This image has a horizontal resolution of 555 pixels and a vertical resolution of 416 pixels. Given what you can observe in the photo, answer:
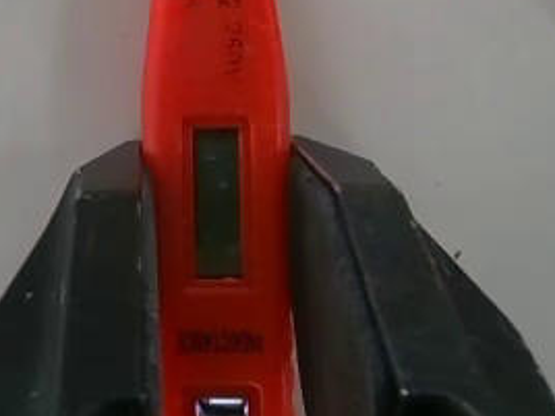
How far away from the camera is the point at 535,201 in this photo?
0.104 meters

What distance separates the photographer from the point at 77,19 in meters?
0.091

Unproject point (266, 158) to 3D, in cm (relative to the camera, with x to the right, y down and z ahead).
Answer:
(-0.1, -0.6, 9.0)

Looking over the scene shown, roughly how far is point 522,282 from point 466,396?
0.042 metres

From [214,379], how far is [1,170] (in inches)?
1.34

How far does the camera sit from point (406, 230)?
7.8 cm

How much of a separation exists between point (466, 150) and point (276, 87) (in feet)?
0.083

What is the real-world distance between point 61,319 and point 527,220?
6.1 centimetres

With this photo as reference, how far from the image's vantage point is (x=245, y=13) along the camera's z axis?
90 millimetres

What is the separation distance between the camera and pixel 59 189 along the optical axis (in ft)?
0.303

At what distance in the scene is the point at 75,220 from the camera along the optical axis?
0.076m

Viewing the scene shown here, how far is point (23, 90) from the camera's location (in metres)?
0.091

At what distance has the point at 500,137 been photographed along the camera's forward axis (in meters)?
0.102

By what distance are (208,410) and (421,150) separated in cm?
3.9

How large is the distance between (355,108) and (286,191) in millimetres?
13

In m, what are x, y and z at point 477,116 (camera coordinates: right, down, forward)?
(0.023, -0.011, 0.101)

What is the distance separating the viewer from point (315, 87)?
9.5 centimetres

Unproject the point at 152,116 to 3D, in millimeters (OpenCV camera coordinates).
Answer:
(-14, -10, 90)
